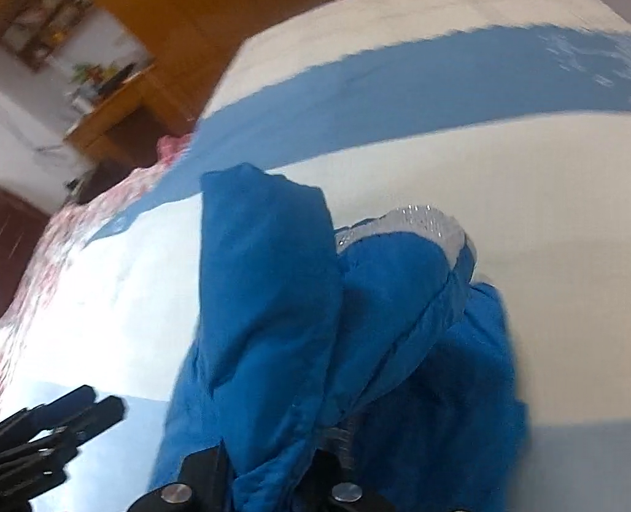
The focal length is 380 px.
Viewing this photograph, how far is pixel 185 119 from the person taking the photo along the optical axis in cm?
248.3

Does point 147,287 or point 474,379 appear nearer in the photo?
point 474,379

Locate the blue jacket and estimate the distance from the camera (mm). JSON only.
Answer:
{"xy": [272, 299], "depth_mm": 94}

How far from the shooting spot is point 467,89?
1.572 feet

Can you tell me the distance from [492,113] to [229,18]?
2.006 m

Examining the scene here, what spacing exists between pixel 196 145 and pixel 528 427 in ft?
2.503

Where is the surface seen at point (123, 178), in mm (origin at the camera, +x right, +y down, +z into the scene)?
(-1435, -644, 2603)

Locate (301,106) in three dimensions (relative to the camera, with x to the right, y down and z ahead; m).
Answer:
(-0.018, -0.269, 0.644)

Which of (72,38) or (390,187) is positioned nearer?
(390,187)

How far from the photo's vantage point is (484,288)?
0.287 metres

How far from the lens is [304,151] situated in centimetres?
55.1

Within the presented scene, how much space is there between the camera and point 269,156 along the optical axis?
59.0cm

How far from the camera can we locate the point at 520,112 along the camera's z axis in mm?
412

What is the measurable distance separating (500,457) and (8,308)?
8.284 ft

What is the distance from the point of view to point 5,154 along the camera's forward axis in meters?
2.043

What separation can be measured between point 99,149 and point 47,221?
0.783 metres

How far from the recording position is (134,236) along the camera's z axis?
0.662 metres

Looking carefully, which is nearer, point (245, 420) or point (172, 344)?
point (245, 420)
